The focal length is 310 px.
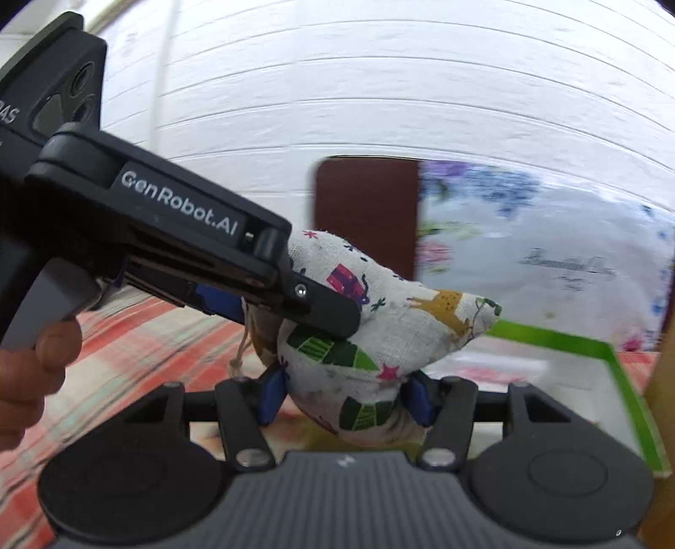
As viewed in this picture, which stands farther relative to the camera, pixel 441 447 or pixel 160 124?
pixel 160 124

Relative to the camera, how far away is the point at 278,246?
8.7 centimetres

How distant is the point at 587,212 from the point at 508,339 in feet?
0.795

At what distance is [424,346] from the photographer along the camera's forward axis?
0.111 m

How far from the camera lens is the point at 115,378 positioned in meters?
0.281

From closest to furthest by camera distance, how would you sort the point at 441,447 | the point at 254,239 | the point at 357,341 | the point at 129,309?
the point at 441,447
the point at 254,239
the point at 357,341
the point at 129,309

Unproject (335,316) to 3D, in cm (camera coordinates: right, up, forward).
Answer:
(-0.4, -0.9, 11.9)

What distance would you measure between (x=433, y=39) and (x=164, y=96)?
53.6 centimetres

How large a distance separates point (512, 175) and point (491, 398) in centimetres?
39.3

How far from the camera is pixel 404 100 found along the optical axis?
15.69 inches

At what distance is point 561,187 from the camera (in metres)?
0.357

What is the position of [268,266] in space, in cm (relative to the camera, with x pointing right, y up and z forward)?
(-2.2, 0.7, 8.8)

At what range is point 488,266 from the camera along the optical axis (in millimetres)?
415

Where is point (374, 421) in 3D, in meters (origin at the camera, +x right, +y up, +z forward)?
(0.011, -0.050, 0.114)

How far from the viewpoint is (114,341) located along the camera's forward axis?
34.8cm

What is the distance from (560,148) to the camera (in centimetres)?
35.5

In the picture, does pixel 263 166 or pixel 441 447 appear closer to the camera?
pixel 441 447

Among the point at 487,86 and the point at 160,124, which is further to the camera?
the point at 160,124

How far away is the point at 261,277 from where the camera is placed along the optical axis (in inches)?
3.46

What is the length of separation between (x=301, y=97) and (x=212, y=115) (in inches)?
7.12

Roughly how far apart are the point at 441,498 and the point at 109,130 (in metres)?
0.912

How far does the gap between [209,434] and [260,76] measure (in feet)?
1.753

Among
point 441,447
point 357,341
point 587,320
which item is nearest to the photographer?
point 441,447
